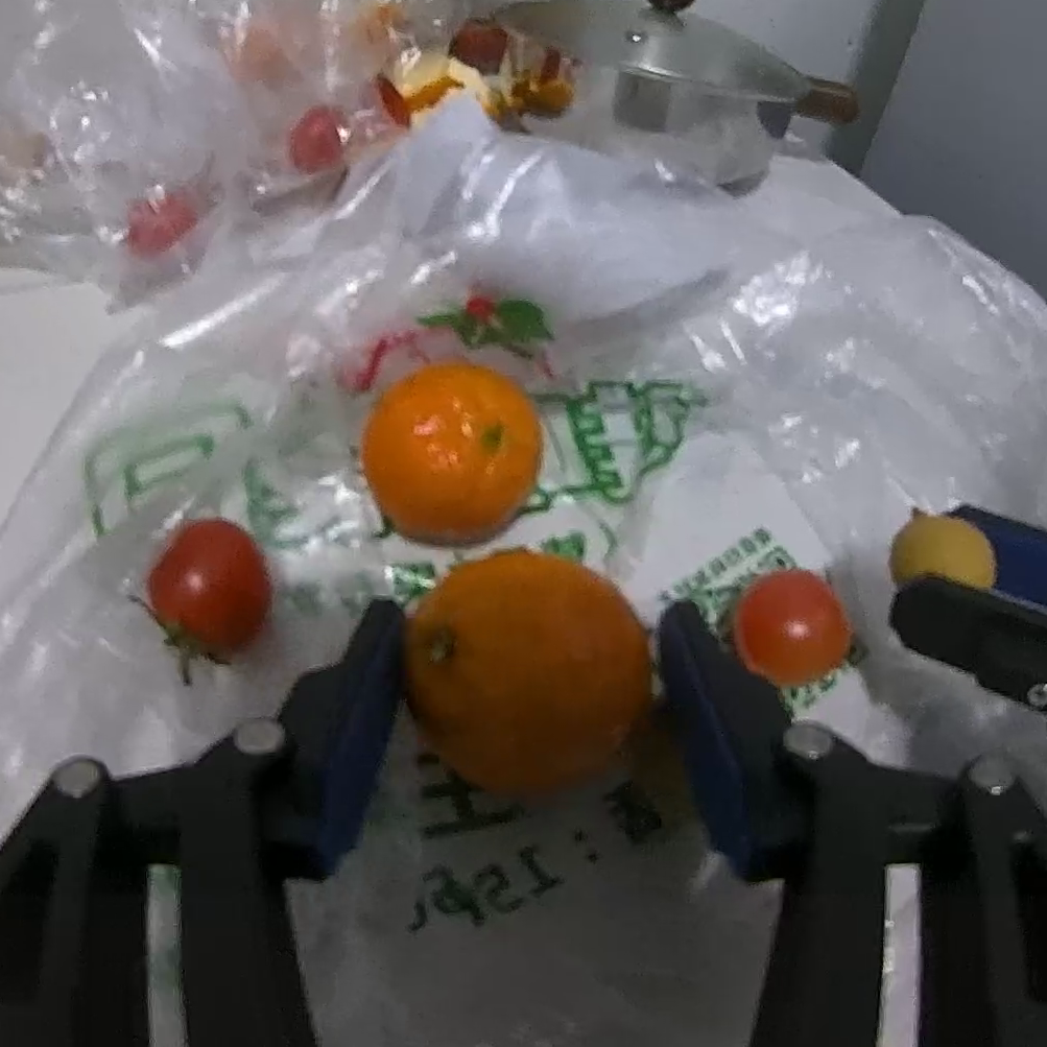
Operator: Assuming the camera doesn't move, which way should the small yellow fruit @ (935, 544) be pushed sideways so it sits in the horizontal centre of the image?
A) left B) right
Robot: A) left
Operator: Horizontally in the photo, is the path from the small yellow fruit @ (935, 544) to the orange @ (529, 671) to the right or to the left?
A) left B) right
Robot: A) left
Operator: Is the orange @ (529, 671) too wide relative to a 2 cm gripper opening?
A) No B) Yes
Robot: B) Yes
